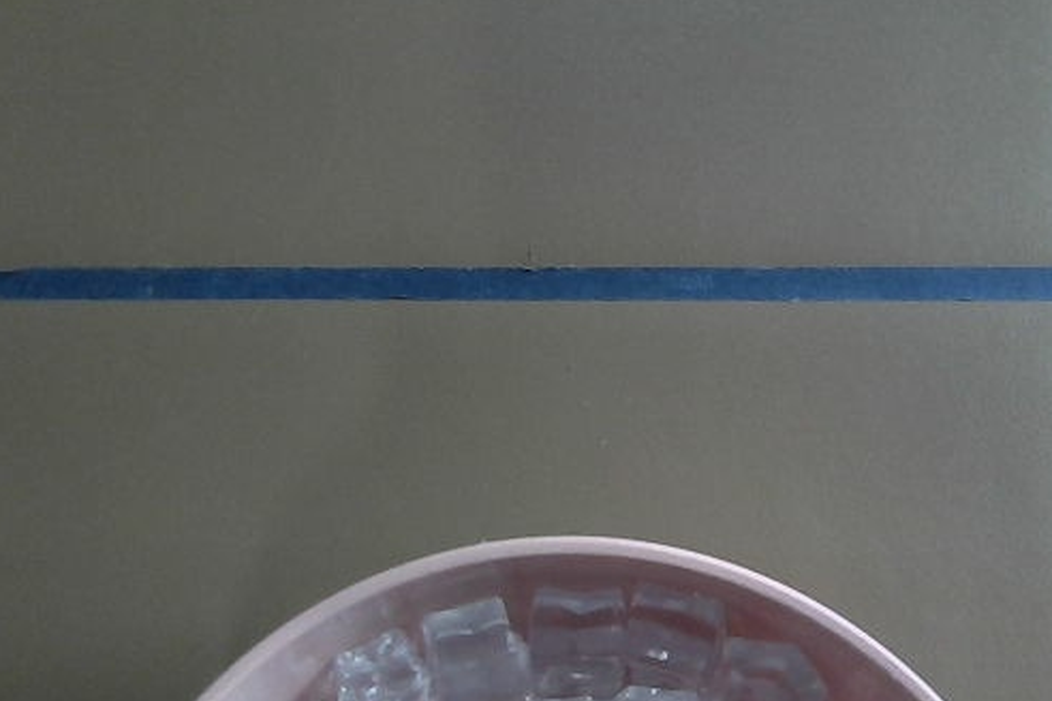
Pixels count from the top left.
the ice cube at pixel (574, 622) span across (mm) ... 23
